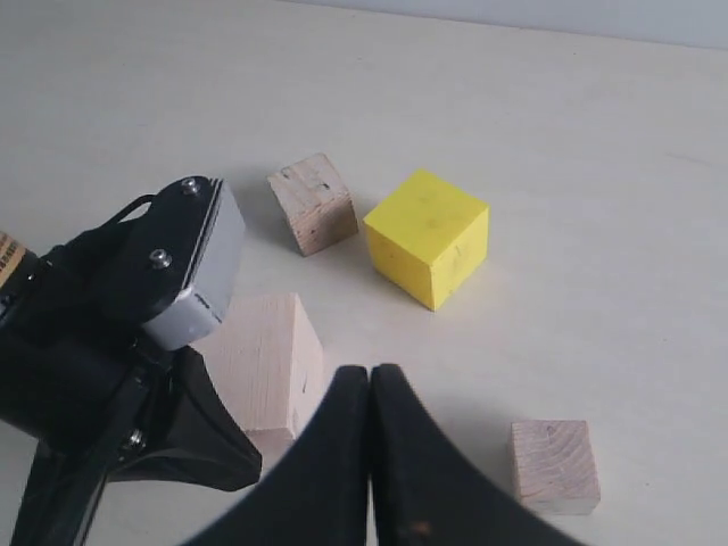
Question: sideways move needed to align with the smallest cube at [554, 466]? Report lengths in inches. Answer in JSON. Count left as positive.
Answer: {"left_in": -3.8}

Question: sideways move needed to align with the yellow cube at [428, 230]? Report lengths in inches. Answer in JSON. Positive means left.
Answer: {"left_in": -1.7}

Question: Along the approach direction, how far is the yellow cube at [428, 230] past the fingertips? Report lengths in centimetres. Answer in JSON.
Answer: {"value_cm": 24.2}

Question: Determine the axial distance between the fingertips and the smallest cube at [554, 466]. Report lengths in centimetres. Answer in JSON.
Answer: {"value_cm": 12.8}

